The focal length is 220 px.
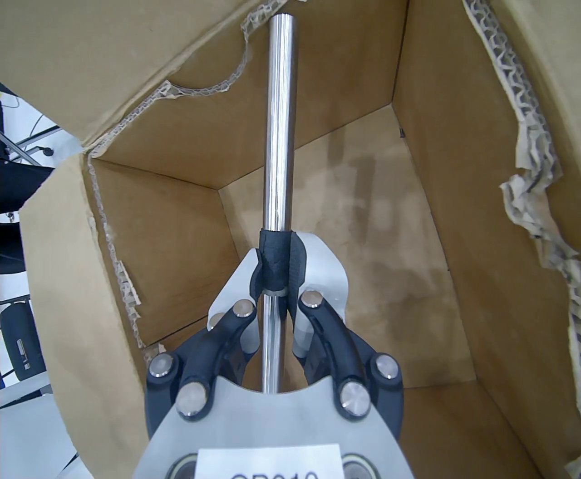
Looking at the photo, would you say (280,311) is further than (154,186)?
No

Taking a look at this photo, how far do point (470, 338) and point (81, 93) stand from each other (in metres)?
0.355

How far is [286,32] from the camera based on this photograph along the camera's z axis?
9.9cm

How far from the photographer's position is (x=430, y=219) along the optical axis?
20.6cm

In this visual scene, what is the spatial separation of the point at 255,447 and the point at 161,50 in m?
0.174

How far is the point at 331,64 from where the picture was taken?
5.67 inches

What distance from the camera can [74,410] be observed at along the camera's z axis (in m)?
0.175

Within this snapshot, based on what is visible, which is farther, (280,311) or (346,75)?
(346,75)

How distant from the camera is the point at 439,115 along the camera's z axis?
0.419 ft

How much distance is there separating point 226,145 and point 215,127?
1.08 inches

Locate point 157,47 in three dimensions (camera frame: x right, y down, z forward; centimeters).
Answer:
(-6.4, -10.5, 10.7)

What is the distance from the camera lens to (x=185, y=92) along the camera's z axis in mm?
131

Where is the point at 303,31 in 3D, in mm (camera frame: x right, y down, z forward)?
(14, -123, 117)

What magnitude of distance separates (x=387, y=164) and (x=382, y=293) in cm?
13.4

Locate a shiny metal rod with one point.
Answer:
(279,118)

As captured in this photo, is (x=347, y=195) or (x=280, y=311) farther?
(x=347, y=195)

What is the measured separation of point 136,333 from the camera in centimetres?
15.2

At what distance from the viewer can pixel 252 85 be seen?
5.51 inches
